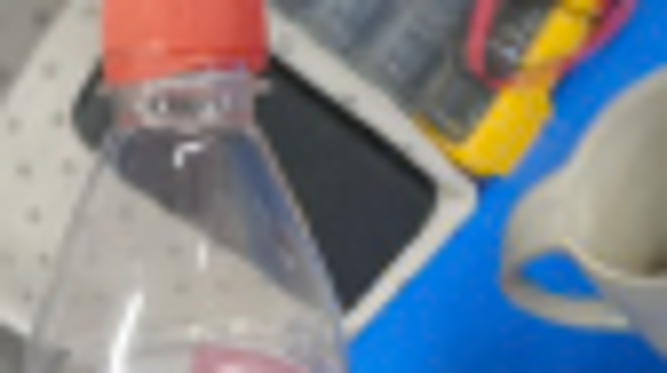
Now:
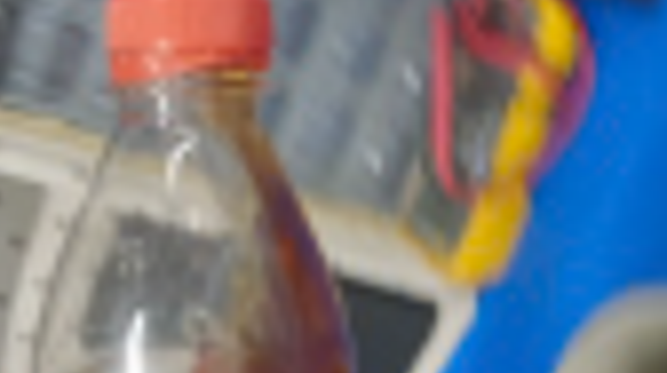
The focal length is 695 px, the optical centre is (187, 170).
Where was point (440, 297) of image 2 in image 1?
[446, 180]
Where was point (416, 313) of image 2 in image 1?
[420, 188]
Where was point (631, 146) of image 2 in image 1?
[662, 67]
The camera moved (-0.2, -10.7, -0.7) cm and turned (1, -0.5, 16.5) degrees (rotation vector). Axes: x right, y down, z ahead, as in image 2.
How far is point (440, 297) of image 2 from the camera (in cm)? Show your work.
Match in image 1: (446, 180)
Lens distortion: too large to triangulate
Estimated depth ≈ 40.4 cm
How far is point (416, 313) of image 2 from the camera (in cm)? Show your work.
Match in image 1: (420, 188)
Lens distortion: too large to triangulate
Estimated depth ≈ 40.7 cm
